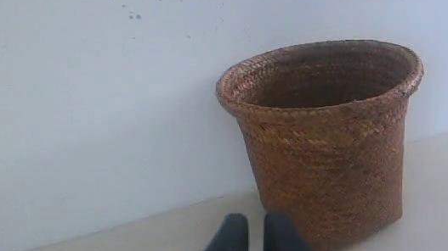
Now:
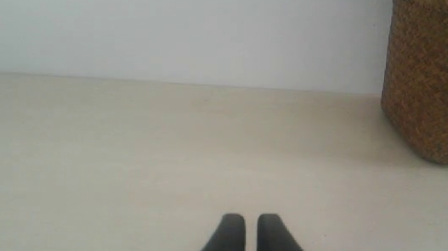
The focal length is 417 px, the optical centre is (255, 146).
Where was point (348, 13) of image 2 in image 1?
[207, 133]
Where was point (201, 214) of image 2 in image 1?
out of view
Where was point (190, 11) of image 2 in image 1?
[54, 175]
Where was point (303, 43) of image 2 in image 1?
[176, 169]
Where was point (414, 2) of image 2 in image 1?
[255, 138]
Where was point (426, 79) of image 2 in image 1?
[287, 195]
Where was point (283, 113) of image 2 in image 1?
[176, 244]
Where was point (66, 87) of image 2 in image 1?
out of view
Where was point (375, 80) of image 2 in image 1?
[251, 179]
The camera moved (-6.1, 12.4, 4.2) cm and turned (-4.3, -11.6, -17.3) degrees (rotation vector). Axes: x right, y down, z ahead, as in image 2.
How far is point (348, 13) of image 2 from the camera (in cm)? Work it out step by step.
Match in image 1: (207, 133)
Lens distortion: small
With the camera's turn undone = (207, 133) rotated by (4.3, 11.6, 17.3) degrees = (301, 101)
Parallax in y = 101 - 13 = 88 px
Pixels from centre = 101 - 146 = -45 px
Depth = (focal length * move down - pixels from centre * move ahead) / parallax = (417 * 12.4 - (-45) * 4.2) / 88 = (5170.8 - (-189)) / 88 = 5359.8 / 88 = 60.9 cm
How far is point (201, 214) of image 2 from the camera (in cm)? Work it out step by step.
Match in image 1: out of view, so can't triangulate
Depth ≈ 41.6 cm
